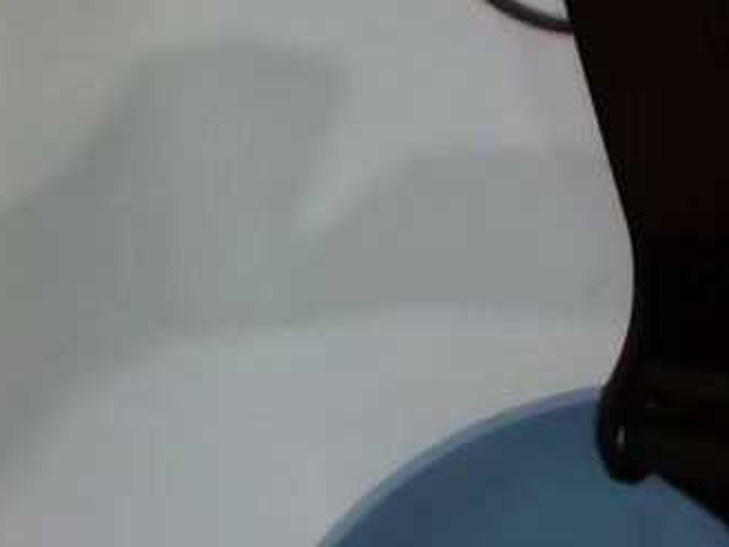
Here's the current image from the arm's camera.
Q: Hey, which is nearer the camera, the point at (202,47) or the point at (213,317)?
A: The point at (213,317).
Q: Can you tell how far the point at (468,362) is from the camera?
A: 37.9cm.
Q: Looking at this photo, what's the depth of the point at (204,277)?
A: 41.4cm.
